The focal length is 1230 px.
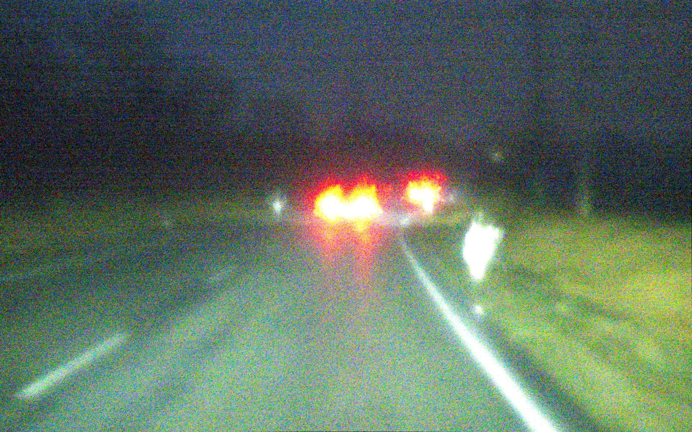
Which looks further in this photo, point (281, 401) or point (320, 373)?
point (320, 373)

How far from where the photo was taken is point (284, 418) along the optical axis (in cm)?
842

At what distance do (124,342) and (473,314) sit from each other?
4.34m

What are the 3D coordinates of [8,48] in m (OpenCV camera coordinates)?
(-12.91, -6.26, 47.56)

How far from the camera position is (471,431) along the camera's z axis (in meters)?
8.18

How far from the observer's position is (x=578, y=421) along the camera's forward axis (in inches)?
334

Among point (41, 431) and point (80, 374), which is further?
point (80, 374)

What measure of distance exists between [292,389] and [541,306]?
7123 mm

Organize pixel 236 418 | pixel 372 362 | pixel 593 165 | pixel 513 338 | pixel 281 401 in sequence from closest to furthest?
pixel 236 418
pixel 281 401
pixel 372 362
pixel 513 338
pixel 593 165

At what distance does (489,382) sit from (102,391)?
10.2 ft

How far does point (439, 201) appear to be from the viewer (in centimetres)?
7626

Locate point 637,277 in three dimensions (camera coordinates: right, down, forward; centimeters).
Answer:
(468, 104, 1973)

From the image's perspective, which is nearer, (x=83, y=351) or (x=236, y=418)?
(x=236, y=418)

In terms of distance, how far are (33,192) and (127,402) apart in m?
33.5

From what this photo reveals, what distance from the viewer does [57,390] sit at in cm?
947

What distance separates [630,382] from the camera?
32.2 feet

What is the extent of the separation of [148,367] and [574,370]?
3.64 metres

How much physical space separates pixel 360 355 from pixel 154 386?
93.5 inches

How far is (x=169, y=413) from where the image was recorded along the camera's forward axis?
8.64 metres

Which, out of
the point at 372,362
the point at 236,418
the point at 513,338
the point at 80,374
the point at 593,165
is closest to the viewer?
the point at 236,418

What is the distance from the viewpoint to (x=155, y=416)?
323 inches

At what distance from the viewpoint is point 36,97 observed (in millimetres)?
42471

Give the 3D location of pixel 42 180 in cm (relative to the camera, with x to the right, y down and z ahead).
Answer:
(-1020, -106, 4185)
